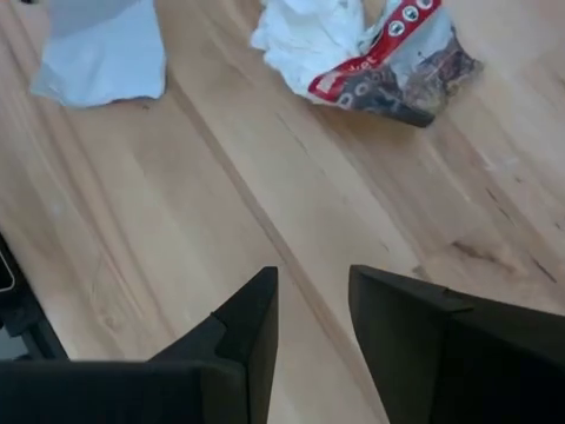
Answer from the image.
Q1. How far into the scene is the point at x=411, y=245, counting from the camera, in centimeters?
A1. 18.7 cm

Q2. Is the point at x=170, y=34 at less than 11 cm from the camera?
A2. nope

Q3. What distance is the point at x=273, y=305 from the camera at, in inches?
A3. 3.4 in

